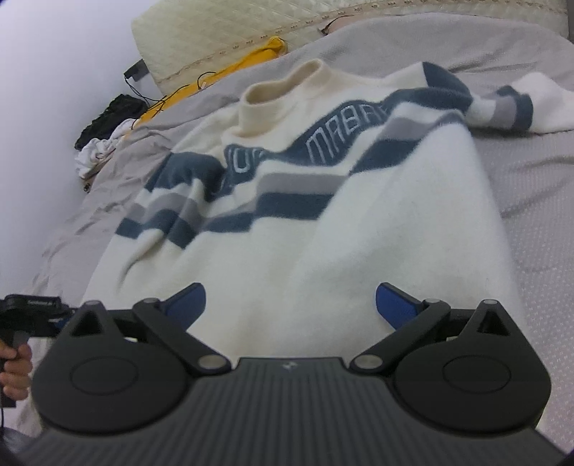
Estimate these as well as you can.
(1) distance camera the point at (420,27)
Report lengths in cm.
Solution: 39.7 centimetres
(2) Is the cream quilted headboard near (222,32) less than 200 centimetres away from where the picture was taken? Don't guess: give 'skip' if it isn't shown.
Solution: Yes
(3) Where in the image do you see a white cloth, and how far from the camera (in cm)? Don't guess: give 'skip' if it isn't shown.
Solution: (96,151), 88.8 centimetres
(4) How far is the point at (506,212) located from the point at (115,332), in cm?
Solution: 26.2 centimetres
